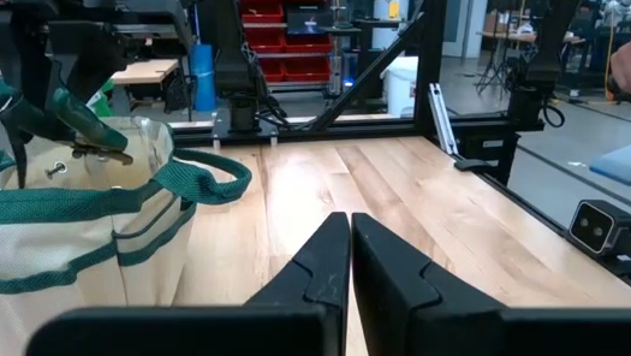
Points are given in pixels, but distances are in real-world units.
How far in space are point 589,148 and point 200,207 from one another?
10.239ft

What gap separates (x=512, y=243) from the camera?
0.439m

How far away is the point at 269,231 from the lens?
0.462m

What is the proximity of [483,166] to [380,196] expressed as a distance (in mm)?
211

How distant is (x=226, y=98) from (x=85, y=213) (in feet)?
1.752

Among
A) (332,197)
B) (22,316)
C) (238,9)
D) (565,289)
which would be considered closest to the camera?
(22,316)

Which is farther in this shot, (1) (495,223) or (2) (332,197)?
(2) (332,197)

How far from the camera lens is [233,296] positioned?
0.359 metres

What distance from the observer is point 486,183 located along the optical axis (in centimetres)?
58.8

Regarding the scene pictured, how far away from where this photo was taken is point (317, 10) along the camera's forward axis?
2869 mm

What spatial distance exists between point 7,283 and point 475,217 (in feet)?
1.530

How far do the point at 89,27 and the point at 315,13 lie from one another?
2851 millimetres

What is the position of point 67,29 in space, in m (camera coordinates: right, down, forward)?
(-0.167, -0.100, 0.257)

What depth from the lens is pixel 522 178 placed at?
2.335 m

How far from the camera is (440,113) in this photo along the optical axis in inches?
28.88

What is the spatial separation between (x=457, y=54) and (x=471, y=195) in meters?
4.076

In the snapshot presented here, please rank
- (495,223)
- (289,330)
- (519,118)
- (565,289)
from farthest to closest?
(519,118) > (495,223) > (565,289) > (289,330)

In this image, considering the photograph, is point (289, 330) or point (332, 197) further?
point (332, 197)

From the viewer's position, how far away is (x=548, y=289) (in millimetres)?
368

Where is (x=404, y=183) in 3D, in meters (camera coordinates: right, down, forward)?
(0.134, 0.008, 0.588)

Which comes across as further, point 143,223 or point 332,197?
point 332,197

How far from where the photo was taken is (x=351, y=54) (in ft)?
10.393

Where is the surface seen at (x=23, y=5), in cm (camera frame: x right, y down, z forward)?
(-19.6, -11.6, 25.5)
